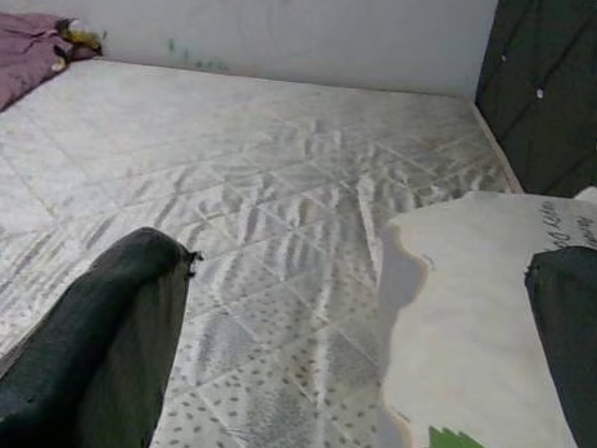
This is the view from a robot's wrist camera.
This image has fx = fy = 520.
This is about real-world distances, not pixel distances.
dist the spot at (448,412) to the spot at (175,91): 1086 mm.
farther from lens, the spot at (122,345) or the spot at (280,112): The spot at (280,112).
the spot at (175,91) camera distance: 1288 mm.
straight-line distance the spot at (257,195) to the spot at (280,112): 386 mm.
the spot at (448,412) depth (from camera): 402 mm.
